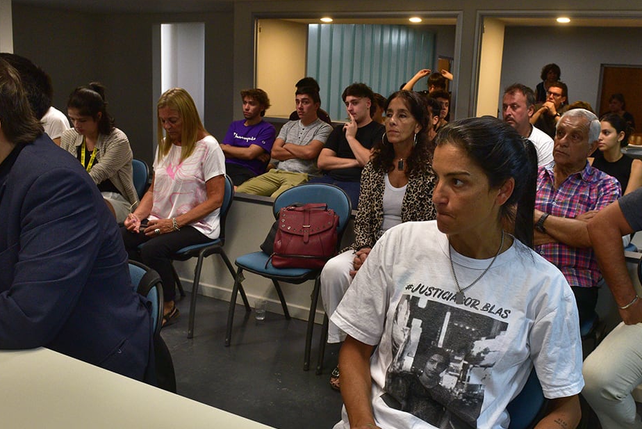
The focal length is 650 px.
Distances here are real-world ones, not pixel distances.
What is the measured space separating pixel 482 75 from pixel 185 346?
397 centimetres

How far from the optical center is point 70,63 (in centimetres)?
1002

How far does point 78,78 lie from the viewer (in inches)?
404

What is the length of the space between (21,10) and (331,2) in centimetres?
502

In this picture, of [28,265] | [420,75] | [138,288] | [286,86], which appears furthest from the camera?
[286,86]

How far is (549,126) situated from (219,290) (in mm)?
2978

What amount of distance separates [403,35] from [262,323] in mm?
6040

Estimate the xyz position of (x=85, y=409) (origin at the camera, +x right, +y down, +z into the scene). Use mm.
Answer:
(-391, 324, 1095)

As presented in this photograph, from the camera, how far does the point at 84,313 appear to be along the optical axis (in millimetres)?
1465

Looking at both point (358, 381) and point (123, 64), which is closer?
point (358, 381)

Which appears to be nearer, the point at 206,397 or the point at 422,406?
the point at 422,406

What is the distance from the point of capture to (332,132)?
14.8 feet

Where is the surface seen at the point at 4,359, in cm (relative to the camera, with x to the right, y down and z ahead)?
(-61, 28, 128)

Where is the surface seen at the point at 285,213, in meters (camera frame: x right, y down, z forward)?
(-0.18, -0.01, 3.24)

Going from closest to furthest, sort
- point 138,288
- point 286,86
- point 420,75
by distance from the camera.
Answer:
point 138,288
point 420,75
point 286,86

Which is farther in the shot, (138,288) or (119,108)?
(119,108)

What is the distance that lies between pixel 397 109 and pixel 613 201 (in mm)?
1043

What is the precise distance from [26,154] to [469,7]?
5161 mm

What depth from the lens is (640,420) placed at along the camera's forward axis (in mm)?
2395

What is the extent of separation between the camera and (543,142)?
12.5 feet

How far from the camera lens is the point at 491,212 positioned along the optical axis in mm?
1418

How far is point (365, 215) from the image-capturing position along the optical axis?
10.1 ft

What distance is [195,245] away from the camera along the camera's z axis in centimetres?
359
